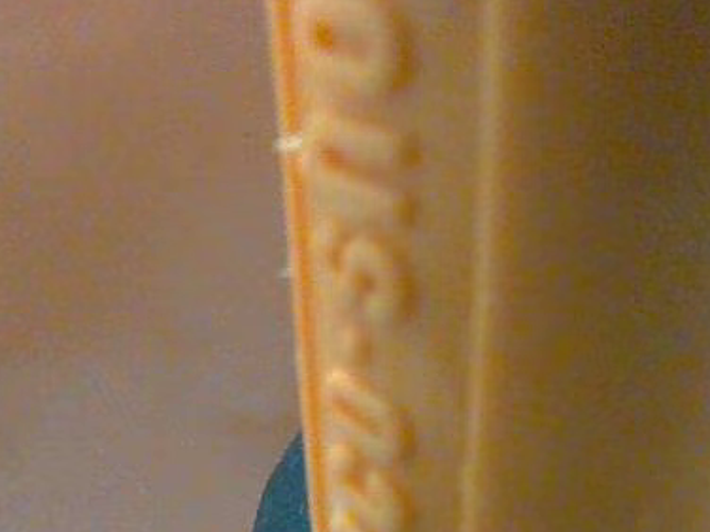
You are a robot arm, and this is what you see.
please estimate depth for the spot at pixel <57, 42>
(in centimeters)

Maybe 64.2 cm.

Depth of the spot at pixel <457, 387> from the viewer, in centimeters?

The depth is 6.0 cm.

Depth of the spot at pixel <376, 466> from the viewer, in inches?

The depth is 2.6 in.

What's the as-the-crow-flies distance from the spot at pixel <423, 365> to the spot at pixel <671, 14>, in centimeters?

I'd say 3.1 cm.

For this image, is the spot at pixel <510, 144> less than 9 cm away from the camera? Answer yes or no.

Yes.

